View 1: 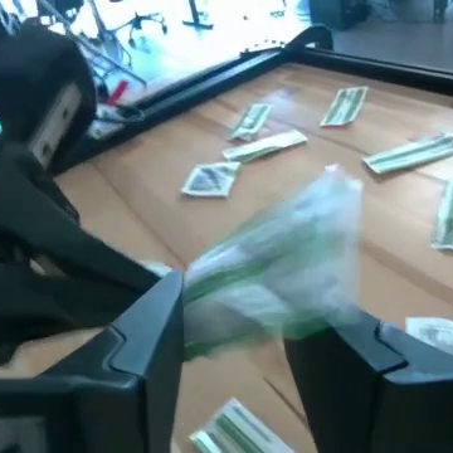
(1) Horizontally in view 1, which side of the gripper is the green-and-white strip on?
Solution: right
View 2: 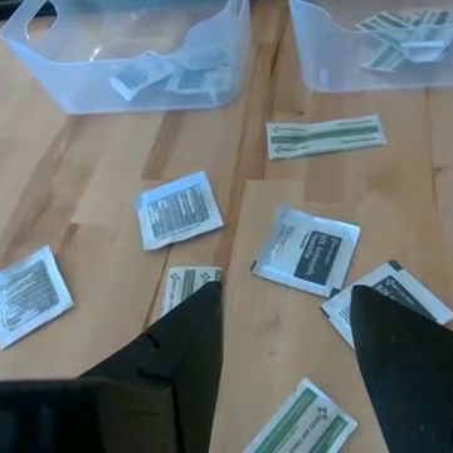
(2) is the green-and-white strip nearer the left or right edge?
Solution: right
